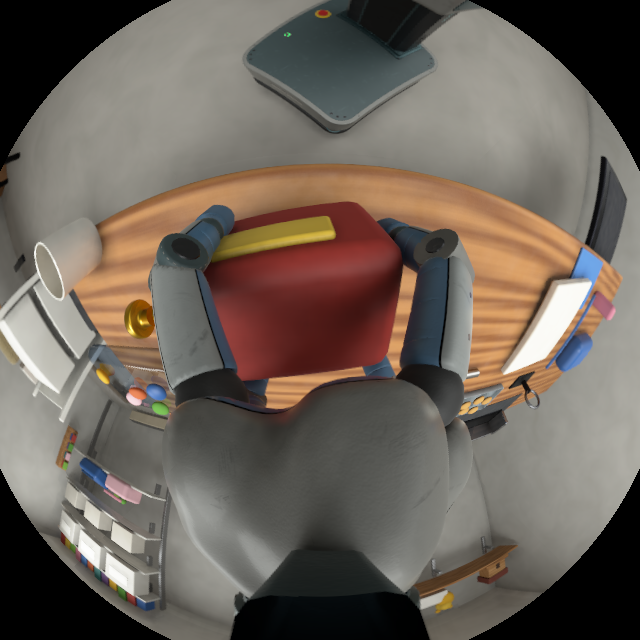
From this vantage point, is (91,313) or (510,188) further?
(510,188)

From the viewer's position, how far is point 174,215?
0.583 ft

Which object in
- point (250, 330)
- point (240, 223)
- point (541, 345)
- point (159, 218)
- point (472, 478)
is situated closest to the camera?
point (250, 330)

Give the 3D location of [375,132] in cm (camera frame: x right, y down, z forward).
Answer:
(22.7, -76.7, 60.9)

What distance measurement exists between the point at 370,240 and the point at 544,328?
0.50 meters

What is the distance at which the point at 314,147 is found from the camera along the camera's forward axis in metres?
0.66

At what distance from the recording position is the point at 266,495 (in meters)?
0.03

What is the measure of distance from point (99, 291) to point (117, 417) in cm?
438.6

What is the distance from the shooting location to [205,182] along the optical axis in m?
0.16

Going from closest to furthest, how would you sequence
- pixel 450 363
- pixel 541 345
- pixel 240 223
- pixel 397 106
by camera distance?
pixel 450 363, pixel 240 223, pixel 541 345, pixel 397 106

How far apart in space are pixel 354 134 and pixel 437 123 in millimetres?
399

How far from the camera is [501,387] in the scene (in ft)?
1.46

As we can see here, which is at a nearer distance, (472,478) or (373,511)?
(373,511)

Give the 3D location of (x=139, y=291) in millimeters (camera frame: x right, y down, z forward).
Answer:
(-271, -43, 236)

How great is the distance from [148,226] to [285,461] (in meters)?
0.28

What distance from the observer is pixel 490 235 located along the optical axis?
19.6 cm

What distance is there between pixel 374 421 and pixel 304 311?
0.231 feet

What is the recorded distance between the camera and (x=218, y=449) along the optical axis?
34 mm

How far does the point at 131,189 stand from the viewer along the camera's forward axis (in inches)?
25.30

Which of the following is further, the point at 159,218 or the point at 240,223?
the point at 159,218

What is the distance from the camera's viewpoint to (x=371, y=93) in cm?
35.8

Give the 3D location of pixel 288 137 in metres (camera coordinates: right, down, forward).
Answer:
(-0.127, -0.733, 0.627)

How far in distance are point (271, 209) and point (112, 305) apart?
0.34 meters
